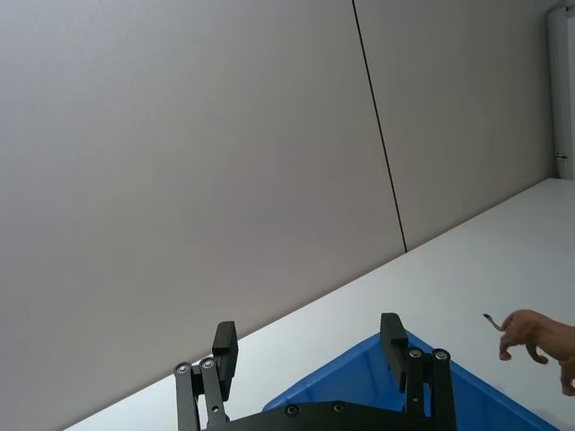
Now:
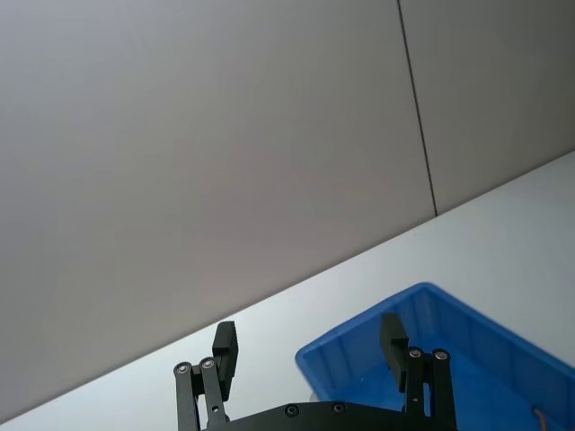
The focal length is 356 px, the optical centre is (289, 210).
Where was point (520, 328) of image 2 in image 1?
[492, 372]
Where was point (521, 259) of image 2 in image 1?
[489, 298]
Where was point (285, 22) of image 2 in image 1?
[254, 62]
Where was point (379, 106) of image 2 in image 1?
[348, 144]
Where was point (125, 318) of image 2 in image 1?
[77, 368]
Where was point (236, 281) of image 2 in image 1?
[202, 324]
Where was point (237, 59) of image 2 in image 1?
[205, 96]
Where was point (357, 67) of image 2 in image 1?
[325, 106]
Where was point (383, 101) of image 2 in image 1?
[351, 139]
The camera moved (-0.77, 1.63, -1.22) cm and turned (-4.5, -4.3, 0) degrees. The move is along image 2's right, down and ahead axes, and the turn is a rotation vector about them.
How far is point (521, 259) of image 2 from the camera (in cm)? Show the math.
In image 1: (489, 298)
Lens distortion: small
With the camera's turn undone = (489, 298) rotated by (4.5, 4.3, 0) degrees = (522, 272)
Disparity in y = 272 - 259 = 13 px
Pixels from centre = 272 - 210 = 62 px
Depth = (focal length * move down - pixels from centre * move ahead) / disparity = (356 * 1.63 - 62 * (-1.22)) / 13 = (580.28 - (-75.64)) / 13 = 655.92 / 13 = 50.5 cm
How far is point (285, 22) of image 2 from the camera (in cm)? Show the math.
In image 1: (254, 62)
Lens distortion: small
With the camera's turn undone = (254, 62) rotated by (4.5, 4.3, 0) degrees = (280, 29)
Disparity in y = 29 - 22 = 7 px, too small to triangulate
Depth: about 52.3 cm
